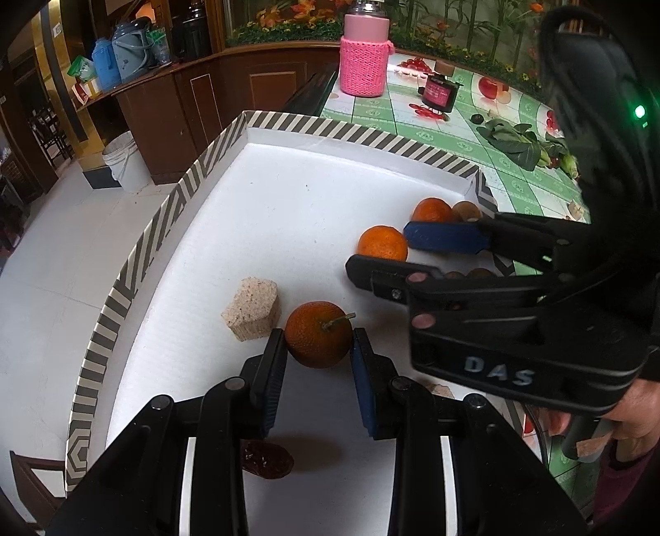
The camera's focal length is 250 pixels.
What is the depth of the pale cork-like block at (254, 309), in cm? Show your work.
Actual size ≈ 3.6 cm
Edge pixels: (237, 339), (272, 280)
Apparent size = √((272 − 237)² + (339 − 280)²) = 69 px
Distance from the camera = focal length × actual size / apparent size = 250 × 3.6 / 69 = 13.0 cm
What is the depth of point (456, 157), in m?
0.19
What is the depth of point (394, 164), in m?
0.21
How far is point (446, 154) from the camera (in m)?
0.19
